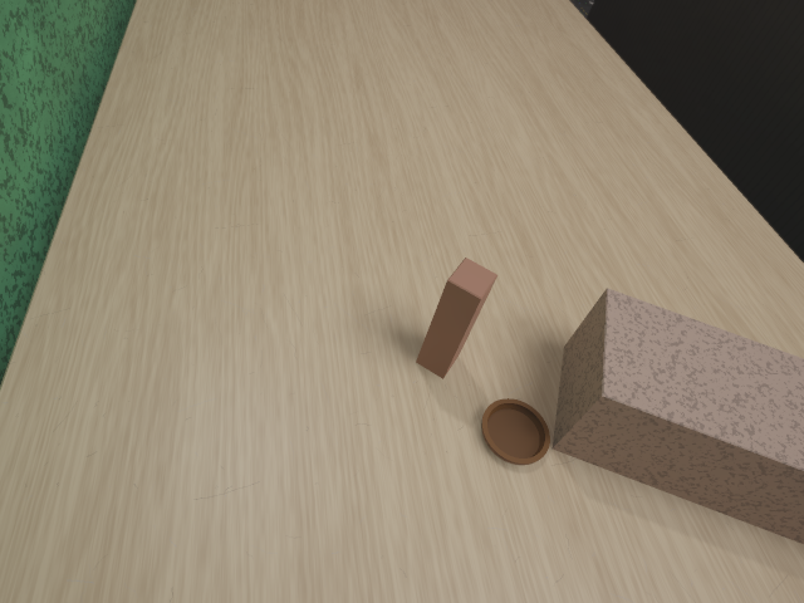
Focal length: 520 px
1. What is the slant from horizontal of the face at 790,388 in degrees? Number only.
0
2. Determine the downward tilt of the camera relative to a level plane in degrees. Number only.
48
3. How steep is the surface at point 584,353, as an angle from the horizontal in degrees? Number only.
90
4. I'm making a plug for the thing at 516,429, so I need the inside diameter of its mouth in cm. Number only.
4.3
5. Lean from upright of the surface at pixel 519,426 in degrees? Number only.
90
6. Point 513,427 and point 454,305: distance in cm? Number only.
10.6
